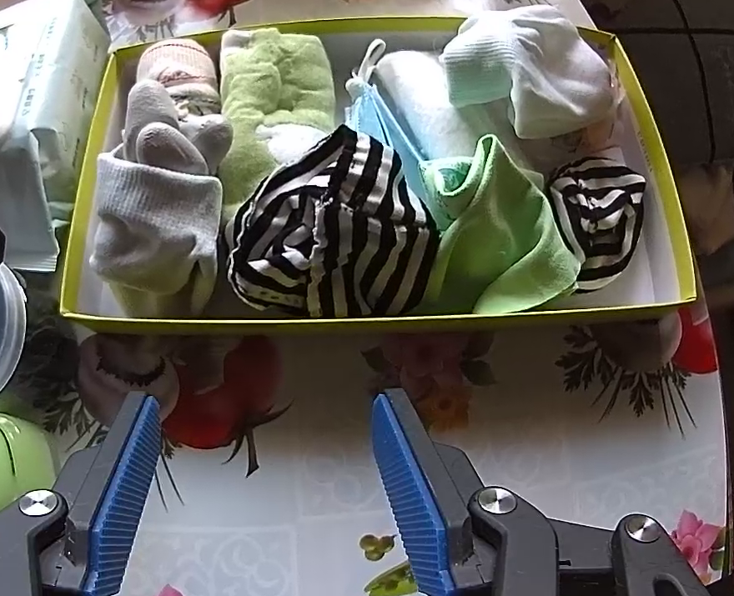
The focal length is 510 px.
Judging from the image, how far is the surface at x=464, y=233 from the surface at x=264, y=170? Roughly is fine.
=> 9 centimetres
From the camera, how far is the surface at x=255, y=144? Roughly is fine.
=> 21 centimetres
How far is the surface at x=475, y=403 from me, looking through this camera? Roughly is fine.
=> 22 centimetres
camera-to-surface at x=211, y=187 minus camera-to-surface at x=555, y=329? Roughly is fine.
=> -4 centimetres
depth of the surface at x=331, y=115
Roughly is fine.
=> 24 centimetres
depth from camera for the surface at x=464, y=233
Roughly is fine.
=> 19 centimetres
